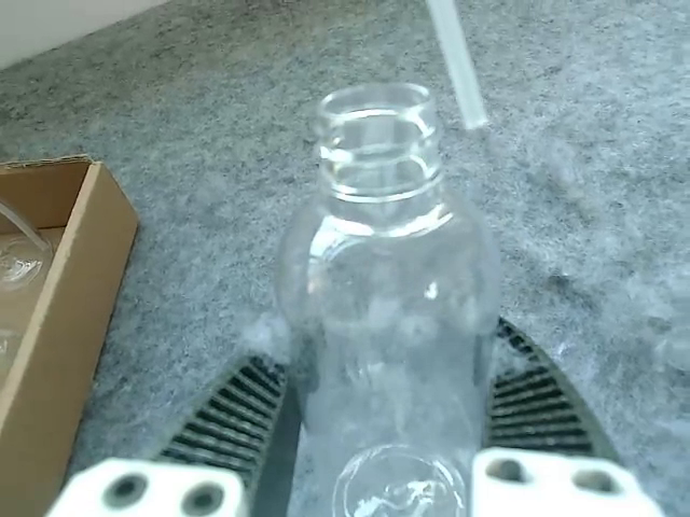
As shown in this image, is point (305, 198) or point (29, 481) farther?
point (305, 198)

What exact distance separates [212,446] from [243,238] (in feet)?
0.501

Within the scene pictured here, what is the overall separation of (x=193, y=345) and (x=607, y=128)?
22.3 centimetres

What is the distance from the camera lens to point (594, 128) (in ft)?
0.808

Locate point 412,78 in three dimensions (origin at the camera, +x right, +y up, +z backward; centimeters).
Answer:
(4.0, 10.6, -28.7)

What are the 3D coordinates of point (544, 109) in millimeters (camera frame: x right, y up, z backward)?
(106, 79, -259)

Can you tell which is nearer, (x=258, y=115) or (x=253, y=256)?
(x=253, y=256)

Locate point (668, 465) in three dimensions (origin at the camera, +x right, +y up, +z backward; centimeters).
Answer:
(10.6, -6.8, -15.8)

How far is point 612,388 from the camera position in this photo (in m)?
0.174

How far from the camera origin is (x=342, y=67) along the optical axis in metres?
0.301

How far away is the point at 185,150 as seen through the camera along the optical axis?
27.4 centimetres

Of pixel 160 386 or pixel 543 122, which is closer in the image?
pixel 160 386

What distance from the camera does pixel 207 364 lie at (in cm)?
19.7

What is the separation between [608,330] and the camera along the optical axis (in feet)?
0.610

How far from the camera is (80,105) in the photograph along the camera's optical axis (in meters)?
0.311

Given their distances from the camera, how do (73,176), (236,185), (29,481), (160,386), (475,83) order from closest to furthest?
(29,481) → (160,386) → (73,176) → (236,185) → (475,83)

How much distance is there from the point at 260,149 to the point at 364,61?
9.1cm

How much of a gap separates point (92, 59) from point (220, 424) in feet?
1.098

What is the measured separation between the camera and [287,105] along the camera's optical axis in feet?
0.941

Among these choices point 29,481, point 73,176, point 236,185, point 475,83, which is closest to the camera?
point 29,481

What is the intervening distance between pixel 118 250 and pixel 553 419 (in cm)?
19.6

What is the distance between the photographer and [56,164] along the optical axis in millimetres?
218

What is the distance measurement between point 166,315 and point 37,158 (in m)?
0.150
